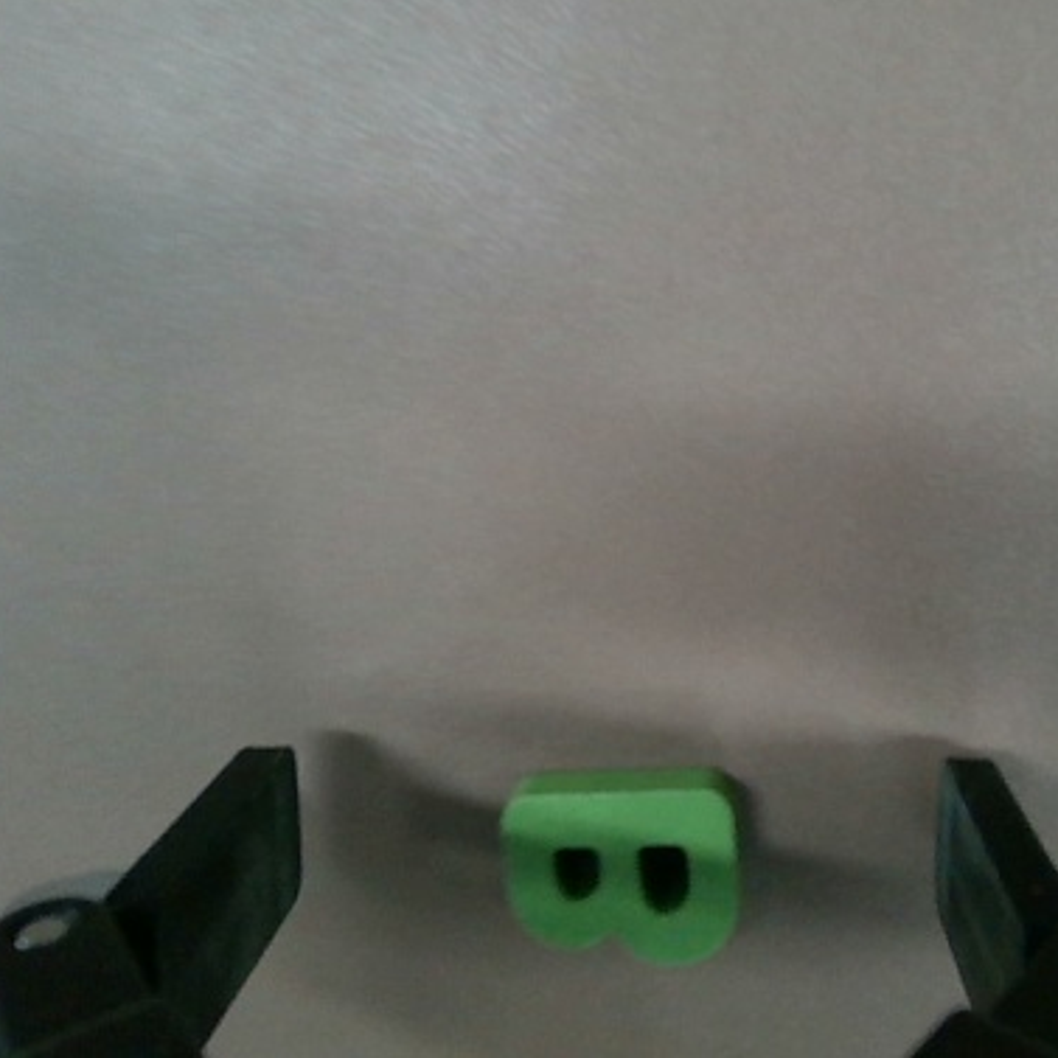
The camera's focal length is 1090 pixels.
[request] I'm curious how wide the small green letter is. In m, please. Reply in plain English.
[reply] 0.031 meters wide.
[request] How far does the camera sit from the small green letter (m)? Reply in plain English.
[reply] Roughly 0.146 meters.
